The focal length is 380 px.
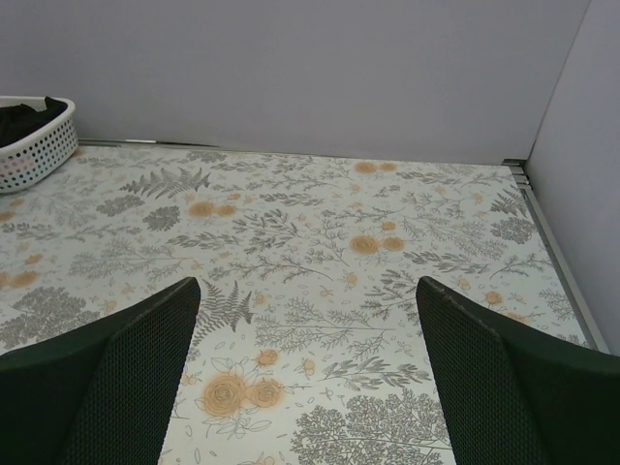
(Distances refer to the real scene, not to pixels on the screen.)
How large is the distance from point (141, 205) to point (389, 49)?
472 millimetres

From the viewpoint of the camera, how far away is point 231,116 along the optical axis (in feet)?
2.415

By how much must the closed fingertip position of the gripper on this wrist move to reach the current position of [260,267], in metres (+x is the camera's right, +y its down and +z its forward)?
(-0.065, 0.021, 0.351)

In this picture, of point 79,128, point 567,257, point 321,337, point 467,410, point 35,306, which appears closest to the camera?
point 467,410

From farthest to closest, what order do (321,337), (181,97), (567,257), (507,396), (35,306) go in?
1. (181,97)
2. (567,257)
3. (35,306)
4. (321,337)
5. (507,396)

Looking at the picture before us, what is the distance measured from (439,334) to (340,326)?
0.311 m

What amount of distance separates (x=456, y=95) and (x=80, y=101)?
0.732m

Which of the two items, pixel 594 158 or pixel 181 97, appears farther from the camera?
pixel 181 97

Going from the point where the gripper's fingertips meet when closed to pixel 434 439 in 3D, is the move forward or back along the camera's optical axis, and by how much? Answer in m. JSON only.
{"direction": "forward", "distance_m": 0.186}

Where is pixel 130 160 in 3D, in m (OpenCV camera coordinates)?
(-0.344, -0.147, 0.723)

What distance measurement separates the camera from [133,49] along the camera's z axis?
68.4 centimetres

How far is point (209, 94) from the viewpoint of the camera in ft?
2.346

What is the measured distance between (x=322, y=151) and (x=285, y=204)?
0.645ft

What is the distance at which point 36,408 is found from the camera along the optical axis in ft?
0.203

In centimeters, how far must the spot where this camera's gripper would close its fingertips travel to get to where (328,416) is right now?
25.3

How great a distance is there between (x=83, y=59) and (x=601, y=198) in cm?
87.7

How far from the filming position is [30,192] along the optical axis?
0.652 m

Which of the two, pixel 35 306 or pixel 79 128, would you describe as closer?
pixel 35 306

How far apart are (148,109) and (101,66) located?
0.109m

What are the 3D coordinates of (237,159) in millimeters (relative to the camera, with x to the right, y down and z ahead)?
(-136, -146, 715)

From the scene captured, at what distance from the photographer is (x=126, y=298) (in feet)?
1.531

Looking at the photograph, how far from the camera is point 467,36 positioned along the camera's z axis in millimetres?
578

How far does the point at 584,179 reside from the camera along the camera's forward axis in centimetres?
50.9

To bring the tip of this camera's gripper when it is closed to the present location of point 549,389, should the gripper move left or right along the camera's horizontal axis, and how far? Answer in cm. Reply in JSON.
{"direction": "right", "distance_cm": 4.4}

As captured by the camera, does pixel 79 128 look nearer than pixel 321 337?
No

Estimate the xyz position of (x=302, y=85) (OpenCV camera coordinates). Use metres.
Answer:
(-0.014, -0.268, 0.672)

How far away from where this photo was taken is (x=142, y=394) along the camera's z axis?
0.100 metres
